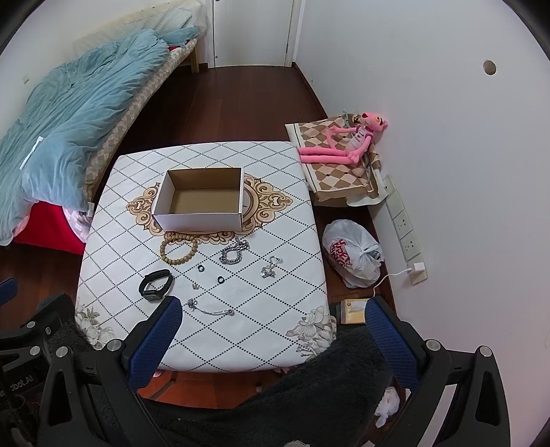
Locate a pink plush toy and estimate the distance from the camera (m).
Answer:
(360,140), 0.843 m

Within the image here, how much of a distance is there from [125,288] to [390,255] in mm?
923

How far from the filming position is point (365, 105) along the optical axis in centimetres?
89.7

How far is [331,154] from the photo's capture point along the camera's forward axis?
942mm

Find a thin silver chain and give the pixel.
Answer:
(230,312)

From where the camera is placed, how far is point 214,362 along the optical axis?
327 millimetres

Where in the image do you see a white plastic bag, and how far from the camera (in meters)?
[352, 257], 0.756 meters

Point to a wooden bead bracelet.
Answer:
(178, 250)

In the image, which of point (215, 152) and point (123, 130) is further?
point (123, 130)

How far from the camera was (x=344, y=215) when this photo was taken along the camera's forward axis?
1.012m

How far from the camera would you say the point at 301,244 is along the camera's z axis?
1.525 feet

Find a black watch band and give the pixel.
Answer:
(156,280)

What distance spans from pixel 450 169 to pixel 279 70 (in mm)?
2254

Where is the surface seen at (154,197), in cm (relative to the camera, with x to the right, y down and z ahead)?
(-30.6, -7.1, 49.5)

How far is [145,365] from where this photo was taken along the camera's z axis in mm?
61

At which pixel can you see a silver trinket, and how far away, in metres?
(271,268), 0.432 metres

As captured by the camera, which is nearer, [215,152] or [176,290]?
[176,290]

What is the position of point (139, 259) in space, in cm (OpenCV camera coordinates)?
(-29.8, 7.6, 40.9)

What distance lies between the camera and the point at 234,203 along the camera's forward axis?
49.9 cm

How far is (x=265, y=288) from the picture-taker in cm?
41.0

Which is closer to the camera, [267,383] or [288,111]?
[267,383]

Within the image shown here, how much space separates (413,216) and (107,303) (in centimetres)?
94.6

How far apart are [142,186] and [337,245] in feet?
2.255
